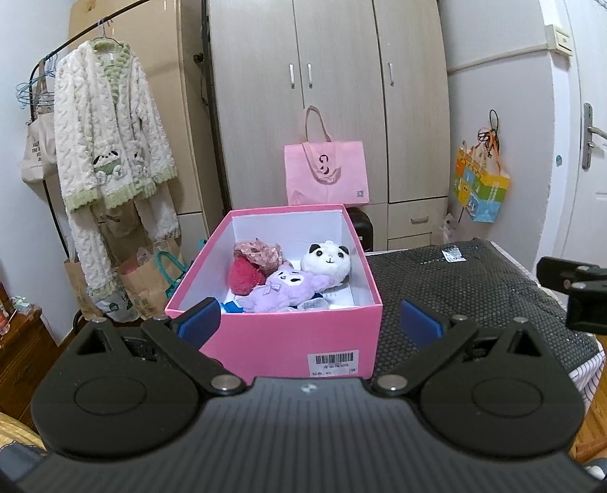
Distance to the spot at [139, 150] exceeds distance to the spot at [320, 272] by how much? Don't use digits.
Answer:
twenty-two inches
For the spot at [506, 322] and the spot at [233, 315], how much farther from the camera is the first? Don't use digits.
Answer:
three inches
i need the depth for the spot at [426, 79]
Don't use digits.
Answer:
forty-two inches
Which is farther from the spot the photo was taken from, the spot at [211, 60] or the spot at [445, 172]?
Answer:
the spot at [445, 172]
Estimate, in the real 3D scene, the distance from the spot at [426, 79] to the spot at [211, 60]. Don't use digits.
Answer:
thirty-seven inches
